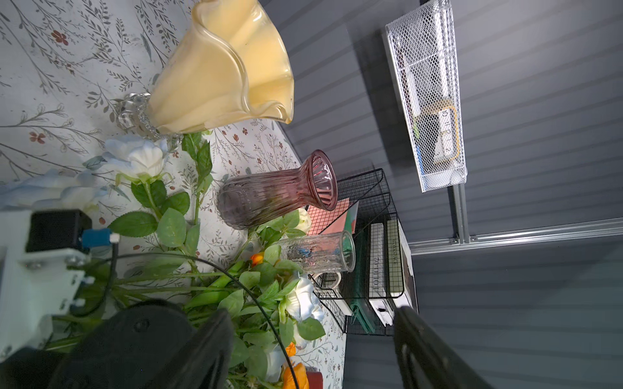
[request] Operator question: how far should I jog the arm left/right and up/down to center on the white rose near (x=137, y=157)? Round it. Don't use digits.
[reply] Left twenty-one centimetres and up one centimetre
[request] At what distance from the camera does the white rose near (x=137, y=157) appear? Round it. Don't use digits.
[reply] Twenty-seven centimetres
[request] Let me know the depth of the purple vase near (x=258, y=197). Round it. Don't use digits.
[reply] Thirty-eight centimetres
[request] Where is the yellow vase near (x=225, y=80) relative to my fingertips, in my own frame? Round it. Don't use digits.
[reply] Left eight centimetres, up nine centimetres and forward seventeen centimetres
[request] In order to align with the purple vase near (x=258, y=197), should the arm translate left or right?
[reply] Left
